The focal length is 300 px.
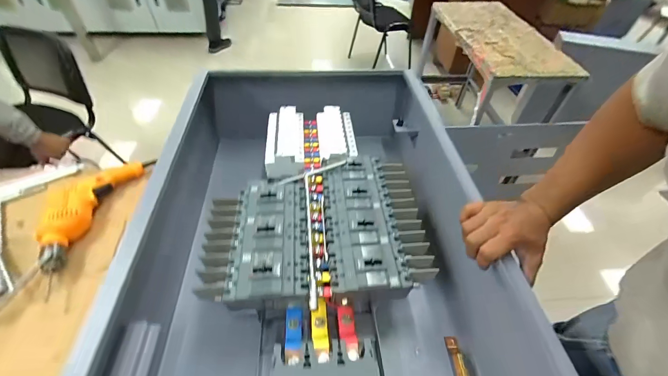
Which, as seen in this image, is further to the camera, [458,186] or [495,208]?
[458,186]

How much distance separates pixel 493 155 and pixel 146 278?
4.834 feet

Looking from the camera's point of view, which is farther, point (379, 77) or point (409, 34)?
point (409, 34)

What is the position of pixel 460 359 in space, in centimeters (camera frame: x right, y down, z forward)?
(21.9, 29.6, 51.1)

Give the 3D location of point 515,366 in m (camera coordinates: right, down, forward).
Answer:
(0.387, 0.381, 0.631)

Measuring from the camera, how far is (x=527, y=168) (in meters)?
1.525

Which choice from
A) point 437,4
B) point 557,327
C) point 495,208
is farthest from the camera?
point 437,4

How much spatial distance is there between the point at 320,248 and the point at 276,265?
0.308 feet

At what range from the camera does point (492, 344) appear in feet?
2.150

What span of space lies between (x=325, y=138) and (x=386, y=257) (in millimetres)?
443

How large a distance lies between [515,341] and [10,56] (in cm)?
234.1

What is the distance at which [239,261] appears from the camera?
0.479m

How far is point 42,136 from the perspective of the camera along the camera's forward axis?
1.134m

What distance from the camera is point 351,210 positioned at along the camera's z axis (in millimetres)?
544

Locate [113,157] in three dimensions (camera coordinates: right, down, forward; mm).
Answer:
(-1113, -156, 1491)

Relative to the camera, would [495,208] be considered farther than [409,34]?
No

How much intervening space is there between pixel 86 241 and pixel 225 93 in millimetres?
469

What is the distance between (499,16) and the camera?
1629 mm

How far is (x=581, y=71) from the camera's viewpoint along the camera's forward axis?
1.181 m

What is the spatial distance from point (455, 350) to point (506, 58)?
1.253 m

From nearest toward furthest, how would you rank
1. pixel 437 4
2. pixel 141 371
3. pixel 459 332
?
pixel 141 371
pixel 459 332
pixel 437 4

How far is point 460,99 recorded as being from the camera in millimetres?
2223

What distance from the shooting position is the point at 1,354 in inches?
21.16
